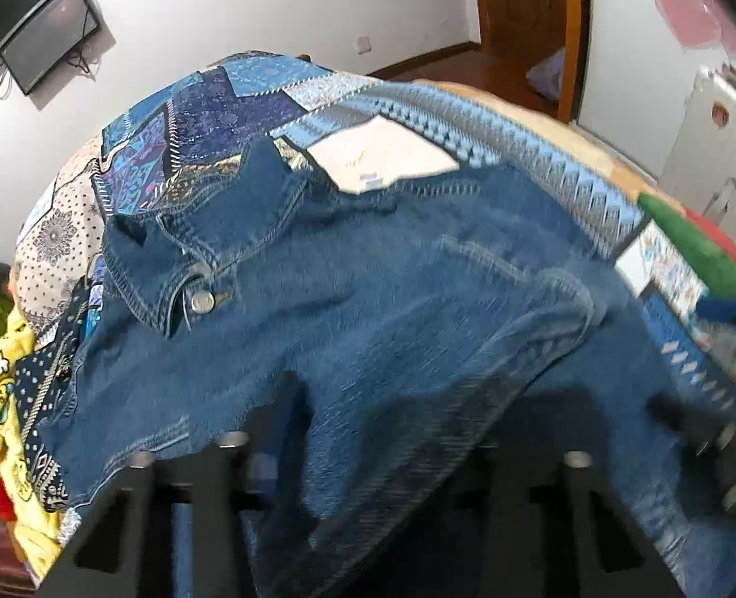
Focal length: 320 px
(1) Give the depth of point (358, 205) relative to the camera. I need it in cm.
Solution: Roughly 23.0 cm
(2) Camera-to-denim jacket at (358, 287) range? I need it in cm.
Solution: Roughly 19.0 cm
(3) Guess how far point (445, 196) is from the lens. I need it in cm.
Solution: Roughly 22.1 cm
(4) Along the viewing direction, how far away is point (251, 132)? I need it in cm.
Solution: Roughly 39.2 cm
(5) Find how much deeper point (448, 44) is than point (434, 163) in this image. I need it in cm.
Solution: Roughly 125.1 cm
